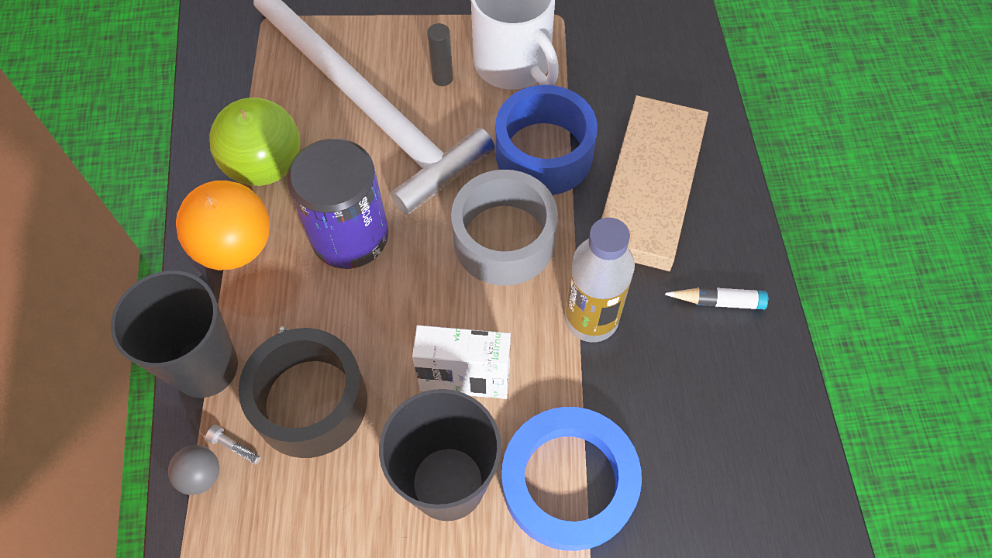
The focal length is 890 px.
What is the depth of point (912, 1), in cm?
178.8
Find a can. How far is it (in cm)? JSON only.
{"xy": [339, 202], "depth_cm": 73.3}
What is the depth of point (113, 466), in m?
1.34
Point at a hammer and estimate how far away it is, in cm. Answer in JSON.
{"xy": [384, 114], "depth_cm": 87.8}
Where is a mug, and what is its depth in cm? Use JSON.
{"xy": [514, 43], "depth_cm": 85.9}
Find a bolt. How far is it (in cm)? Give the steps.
Position in the image: (230, 443)
Endpoints: (209, 430), (258, 463)
Apparent size = sqrt((258 - 209)**2 + (463 - 430)**2) = 59 px
Actual size ~ 5.0 cm
Depth = focal length * actual size / apparent size = 890 * 5.0 / 59 = 75.4 cm
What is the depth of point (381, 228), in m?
0.81
